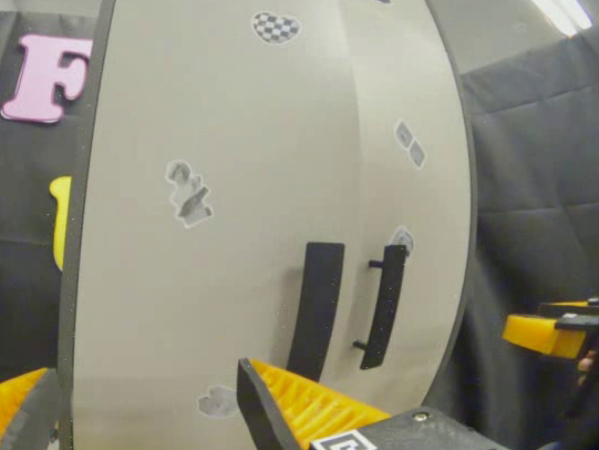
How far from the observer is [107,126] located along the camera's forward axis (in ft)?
0.992

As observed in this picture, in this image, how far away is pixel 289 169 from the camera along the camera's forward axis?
0.351 meters

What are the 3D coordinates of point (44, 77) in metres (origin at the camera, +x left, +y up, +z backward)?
(0.704, 0.503, -0.744)

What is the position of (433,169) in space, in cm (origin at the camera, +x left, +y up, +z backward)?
(-20.3, 8.1, -48.7)

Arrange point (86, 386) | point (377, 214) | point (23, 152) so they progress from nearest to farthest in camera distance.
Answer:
1. point (86, 386)
2. point (377, 214)
3. point (23, 152)

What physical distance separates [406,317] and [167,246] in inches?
13.33

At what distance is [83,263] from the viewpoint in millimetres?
296

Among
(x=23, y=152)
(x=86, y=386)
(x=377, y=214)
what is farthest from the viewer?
(x=23, y=152)

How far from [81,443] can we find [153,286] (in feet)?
0.827

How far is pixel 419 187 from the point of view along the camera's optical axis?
0.473m

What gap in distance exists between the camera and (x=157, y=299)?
0.316 m

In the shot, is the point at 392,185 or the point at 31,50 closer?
the point at 392,185

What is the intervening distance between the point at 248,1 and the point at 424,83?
0.984ft

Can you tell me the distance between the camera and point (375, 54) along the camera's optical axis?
0.464m

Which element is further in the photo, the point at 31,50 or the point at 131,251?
the point at 31,50

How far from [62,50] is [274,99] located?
91.2 centimetres

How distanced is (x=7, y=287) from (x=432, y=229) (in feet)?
3.149

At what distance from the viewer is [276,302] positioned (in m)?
0.349

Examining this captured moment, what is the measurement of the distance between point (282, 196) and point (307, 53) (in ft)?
0.616

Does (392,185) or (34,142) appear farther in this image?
(34,142)

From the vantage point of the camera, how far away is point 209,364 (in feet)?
1.092

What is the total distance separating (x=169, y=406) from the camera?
0.322 metres

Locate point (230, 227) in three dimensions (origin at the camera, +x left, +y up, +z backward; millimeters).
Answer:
(66, -3, -334)
